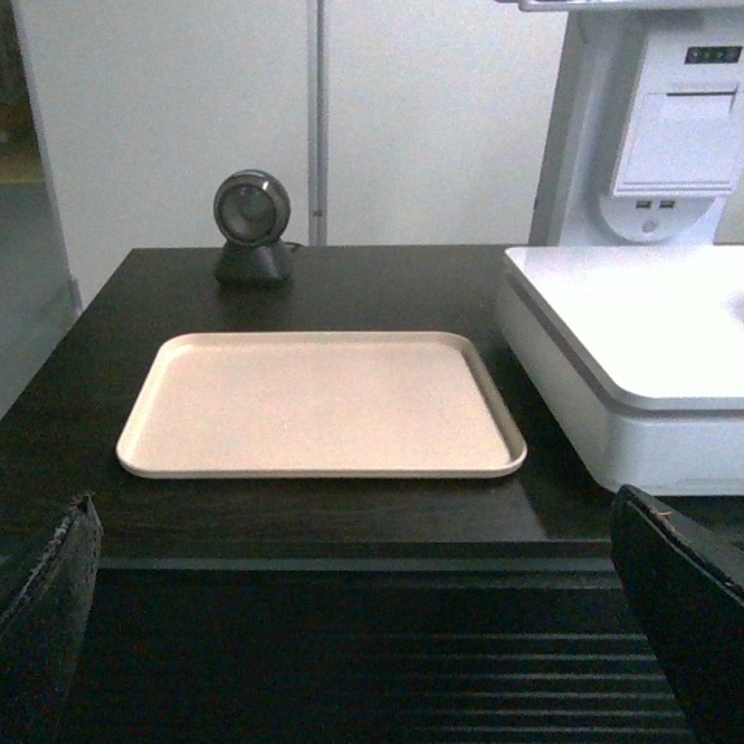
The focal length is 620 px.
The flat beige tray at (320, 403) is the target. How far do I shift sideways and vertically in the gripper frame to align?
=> right 0.6 in, then down 8.3 in
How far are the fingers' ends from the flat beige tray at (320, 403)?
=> 16.8 in
